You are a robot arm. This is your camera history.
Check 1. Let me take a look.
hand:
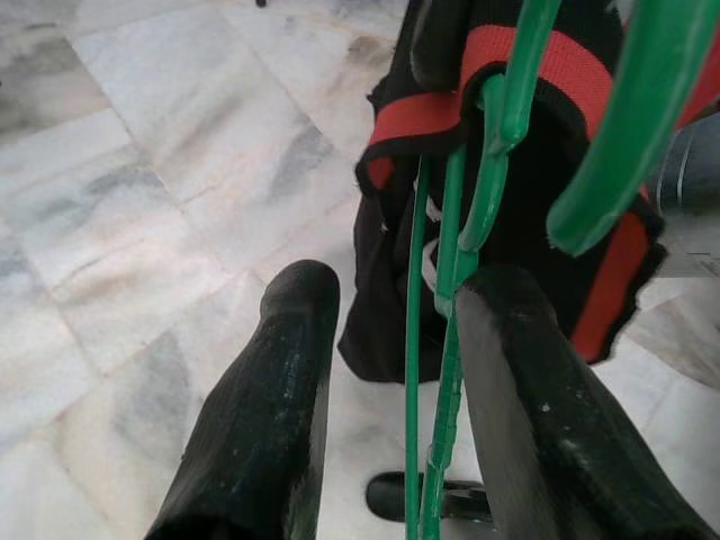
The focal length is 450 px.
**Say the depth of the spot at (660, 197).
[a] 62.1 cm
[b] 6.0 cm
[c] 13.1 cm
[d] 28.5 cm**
[d] 28.5 cm

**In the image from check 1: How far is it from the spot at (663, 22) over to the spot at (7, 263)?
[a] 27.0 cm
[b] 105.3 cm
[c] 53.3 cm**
[b] 105.3 cm

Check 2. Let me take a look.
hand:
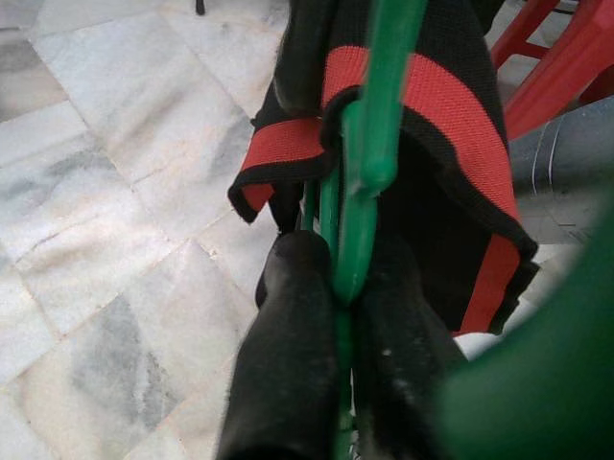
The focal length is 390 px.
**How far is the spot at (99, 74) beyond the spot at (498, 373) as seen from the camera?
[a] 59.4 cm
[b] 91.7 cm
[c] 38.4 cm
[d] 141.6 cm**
[b] 91.7 cm

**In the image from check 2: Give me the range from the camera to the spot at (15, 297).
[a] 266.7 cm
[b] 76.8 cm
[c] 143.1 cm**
[b] 76.8 cm

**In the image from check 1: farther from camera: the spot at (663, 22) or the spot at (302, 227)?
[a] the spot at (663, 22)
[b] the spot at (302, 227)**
[b] the spot at (302, 227)

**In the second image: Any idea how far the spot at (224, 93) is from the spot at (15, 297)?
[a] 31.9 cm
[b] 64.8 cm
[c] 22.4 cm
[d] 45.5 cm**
[b] 64.8 cm

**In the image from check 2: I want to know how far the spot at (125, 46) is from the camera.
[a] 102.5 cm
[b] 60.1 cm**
[a] 102.5 cm

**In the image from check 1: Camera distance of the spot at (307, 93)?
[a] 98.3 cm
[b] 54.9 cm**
[a] 98.3 cm

